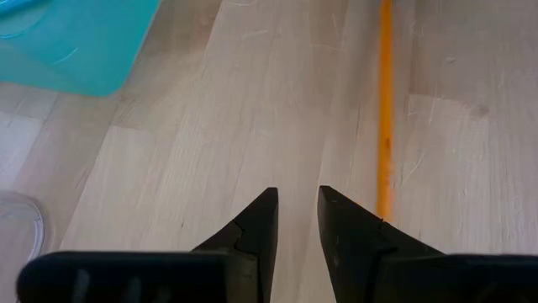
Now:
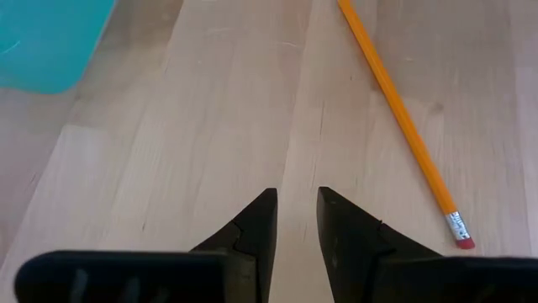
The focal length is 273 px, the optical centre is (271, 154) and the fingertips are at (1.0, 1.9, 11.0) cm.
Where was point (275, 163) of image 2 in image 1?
[311, 164]
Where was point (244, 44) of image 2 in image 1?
[279, 46]
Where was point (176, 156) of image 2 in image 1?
[214, 156]
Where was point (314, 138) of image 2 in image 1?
[351, 139]
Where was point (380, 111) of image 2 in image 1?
[419, 113]
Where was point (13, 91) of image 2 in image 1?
[68, 94]
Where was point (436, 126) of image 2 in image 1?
[480, 129]
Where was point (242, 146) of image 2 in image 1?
[278, 147]
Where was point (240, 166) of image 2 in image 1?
[276, 166]
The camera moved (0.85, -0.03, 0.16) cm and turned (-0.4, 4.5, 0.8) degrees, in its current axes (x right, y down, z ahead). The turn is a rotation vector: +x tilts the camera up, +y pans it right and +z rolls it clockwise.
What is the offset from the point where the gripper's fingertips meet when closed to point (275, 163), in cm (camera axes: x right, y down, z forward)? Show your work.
Same point in image 1: (311, 164)
Lens distortion: small
Without the rotation = (311, 164) rotated by (0.4, -4.5, -0.8) degrees = (289, 162)
Disparity in x = 289 - 275 = 14 px
Pixels from centre = 289 - 271 = 18 px
Depth = (focal length · move right - pixels from centre · move ahead) / disparity = (273 · 0.85 - 18 · 0.16) / 14 = (232.05 - 2.88) / 14 = 229.17 / 14 = 16.4 cm
Right of the camera = (x - centre x) · depth / focal length = (275 - 271) · 16.4 / 273 = 0.2 cm
Down from the camera = (y - centre y) · depth / focal length = (163 - 154) · 16.4 / 273 = 0.5 cm
From the fingertips = (right, down, depth) - fingertips = (0.2, 0.5, 16.4) - (1.0, 1.9, 11.0) = (-0.8, -1.4, 5.4) cm
Between the fingers? no
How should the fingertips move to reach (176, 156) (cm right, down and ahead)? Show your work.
Same point in image 1: (214, 156)
Lens distortion: small
Without the rotation = (214, 156) rotated by (0.4, -4.5, -0.8) degrees = (191, 155)
Disparity in x = 191 - 176 = 15 px
Pixels from centre = 191 - 271 = -80 px
Depth = (focal length · move right - pixels from centre · move ahead) / disparity = (273 · 0.85 - (-80) · 0.16) / 15 = (232.05 - (-12.8)) / 15 = 244.85 / 15 = 16.3 cm
Right of the camera = (x - centre x) · depth / focal length = (176 - 271) · 16.3 / 273 = -5.7 cm
Down from the camera = (y - centre y) · depth / focal length = (156 - 154) · 16.3 / 273 = 0.1 cm
From the fingertips = (right, down, depth) - fingertips = (-5.7, 0.1, 16.3) - (1.0, 1.9, 11.0) = (-6.7, -1.8, 5.3) cm
Between the fingers? no
